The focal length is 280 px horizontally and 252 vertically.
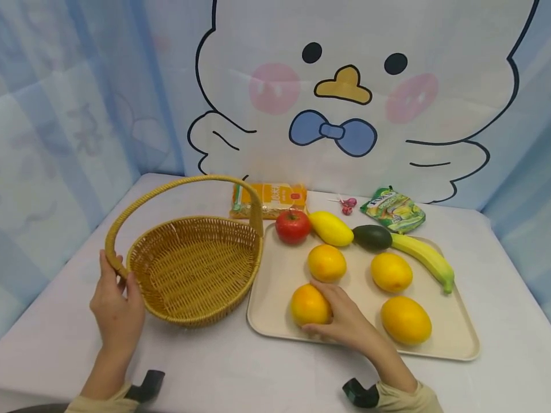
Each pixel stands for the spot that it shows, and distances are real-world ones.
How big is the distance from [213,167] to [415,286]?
0.62 metres

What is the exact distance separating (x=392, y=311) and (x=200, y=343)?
0.34 m

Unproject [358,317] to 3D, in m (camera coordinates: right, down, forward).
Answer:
(0.133, 0.197, 0.443)

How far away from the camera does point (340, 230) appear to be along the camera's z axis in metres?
0.63

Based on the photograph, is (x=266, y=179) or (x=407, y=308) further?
(x=266, y=179)

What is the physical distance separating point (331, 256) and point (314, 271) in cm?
4.9

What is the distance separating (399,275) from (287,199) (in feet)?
1.11

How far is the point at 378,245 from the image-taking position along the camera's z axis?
64.2cm

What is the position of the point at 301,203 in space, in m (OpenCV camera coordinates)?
(0.070, -0.009, 0.733)

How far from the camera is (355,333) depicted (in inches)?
16.50

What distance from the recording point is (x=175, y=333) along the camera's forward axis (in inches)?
19.51

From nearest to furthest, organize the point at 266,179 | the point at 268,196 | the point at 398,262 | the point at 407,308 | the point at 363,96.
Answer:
the point at 407,308 < the point at 398,262 < the point at 363,96 < the point at 268,196 < the point at 266,179

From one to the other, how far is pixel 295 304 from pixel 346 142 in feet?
1.47

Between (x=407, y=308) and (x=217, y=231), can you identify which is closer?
(x=407, y=308)

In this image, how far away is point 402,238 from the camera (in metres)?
0.65

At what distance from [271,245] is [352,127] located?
36.7cm

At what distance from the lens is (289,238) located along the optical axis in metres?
0.63

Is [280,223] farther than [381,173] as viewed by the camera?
No

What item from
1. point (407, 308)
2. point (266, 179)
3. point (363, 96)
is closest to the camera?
point (407, 308)

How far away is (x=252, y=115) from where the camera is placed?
0.67 metres

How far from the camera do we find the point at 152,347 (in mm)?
470

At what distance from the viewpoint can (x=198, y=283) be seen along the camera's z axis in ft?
1.86

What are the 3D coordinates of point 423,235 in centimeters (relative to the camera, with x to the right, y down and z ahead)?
(37.8, 8.1, 70.7)
